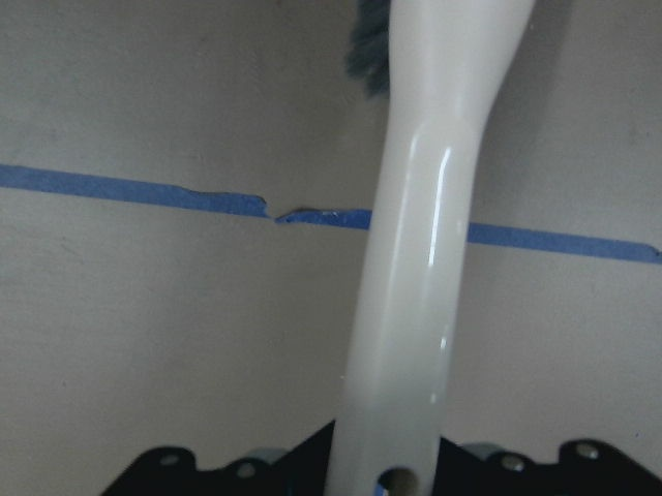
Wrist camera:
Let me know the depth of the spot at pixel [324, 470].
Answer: About 11.1 cm.
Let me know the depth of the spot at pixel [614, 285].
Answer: About 24.1 cm.
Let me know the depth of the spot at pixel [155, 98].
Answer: About 19.1 cm.
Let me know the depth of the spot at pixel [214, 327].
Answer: About 23.6 cm.
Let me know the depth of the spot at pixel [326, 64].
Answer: About 19.0 cm.
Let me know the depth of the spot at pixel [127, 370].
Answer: About 24.3 cm.
